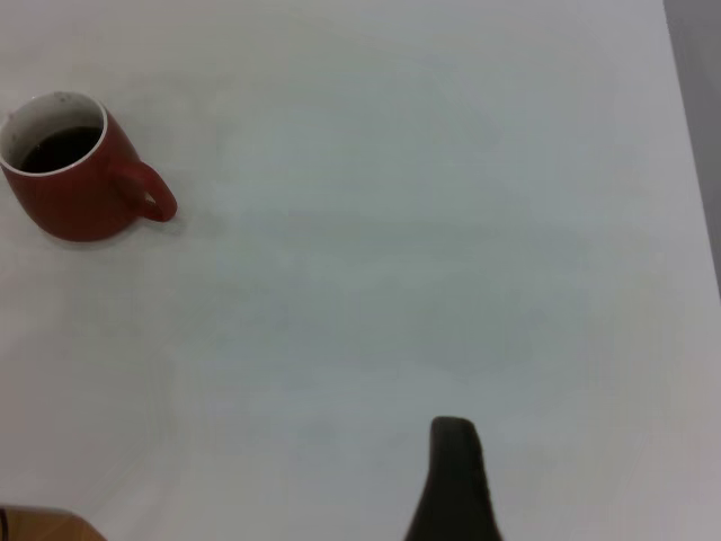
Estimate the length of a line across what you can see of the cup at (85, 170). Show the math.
True size ≈ 9.8 cm
Edge pixels: (28, 216), (126, 138)
Size in pixels = √((126 - 28)² + (216 - 138)²) = 125 px
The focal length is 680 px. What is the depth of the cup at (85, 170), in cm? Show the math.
Distance from the camera = focal length · true size / size in pixels = 680 · 9.8 / 125 = 53.3 cm
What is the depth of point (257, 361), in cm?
50.6
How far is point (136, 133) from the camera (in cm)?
60.6
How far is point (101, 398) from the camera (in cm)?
49.3
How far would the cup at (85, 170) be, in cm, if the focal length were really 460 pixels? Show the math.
Distance from the camera = focal length · true size / size in pixels = 460 · 9.8 / 125 = 36.1 cm
